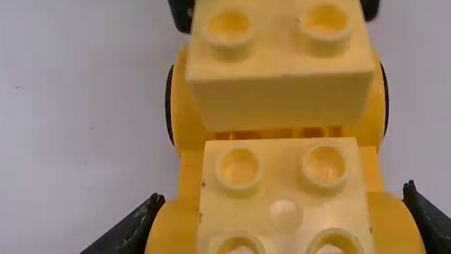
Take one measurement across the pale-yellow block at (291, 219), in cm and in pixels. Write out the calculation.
Real size ≈ 3.3 cm
Edge pixels: (199, 219), (368, 219)
Apparent size = 368 − 199 = 169 px
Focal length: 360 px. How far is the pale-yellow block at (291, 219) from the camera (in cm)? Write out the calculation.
Distance = focal length × real size ÷ apparent size = 360 × 3.3 ÷ 169 = 7.0 cm
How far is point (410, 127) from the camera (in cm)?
12.1
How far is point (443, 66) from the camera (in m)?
0.135
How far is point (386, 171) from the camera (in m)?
0.112
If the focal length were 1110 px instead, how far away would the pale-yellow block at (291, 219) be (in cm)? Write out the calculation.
Distance = focal length × real size ÷ apparent size = 1110 × 3.3 ÷ 169 = 21.7 cm
